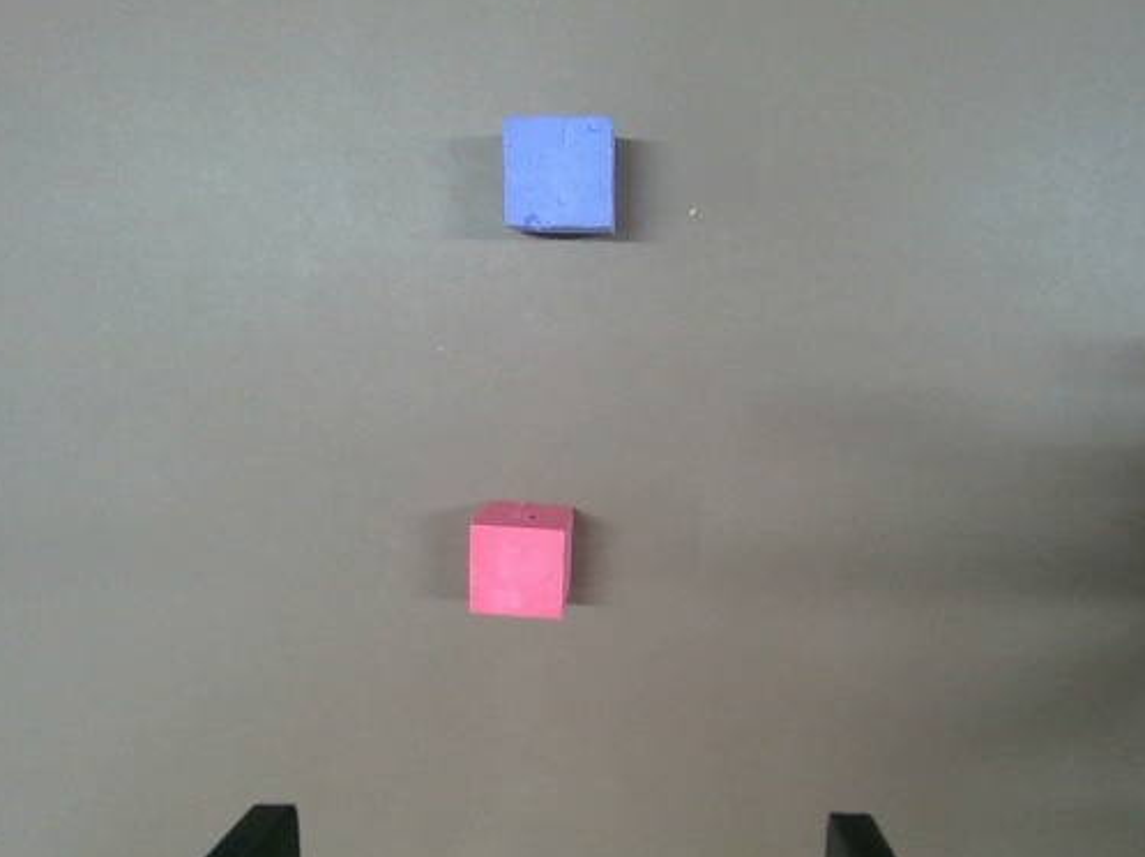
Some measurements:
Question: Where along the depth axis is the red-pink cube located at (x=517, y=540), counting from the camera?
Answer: Approx. 55.5 cm

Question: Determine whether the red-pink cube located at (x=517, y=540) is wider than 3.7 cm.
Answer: Yes

